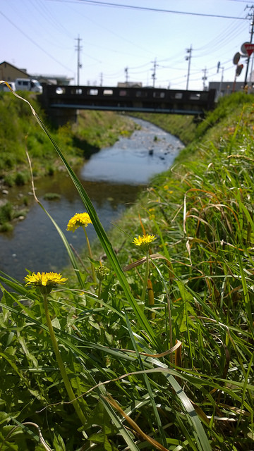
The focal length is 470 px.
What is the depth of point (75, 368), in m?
0.466
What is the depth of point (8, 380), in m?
0.471
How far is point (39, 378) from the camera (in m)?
0.501
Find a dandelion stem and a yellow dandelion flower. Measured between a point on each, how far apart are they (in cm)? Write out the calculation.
Dandelion stem: pixel (61, 363), depth ≈ 43.5 cm
Yellow dandelion flower: pixel (44, 279), depth ≈ 42.5 cm
Offset in the image plane ≈ 8.1 cm
Depth offset = 43.5 - 42.5 = 1.0 cm
Straight-line distance = √(offset in the image plane² + depth offset²) = √(8.1² + 1.0²) = 8.2 cm
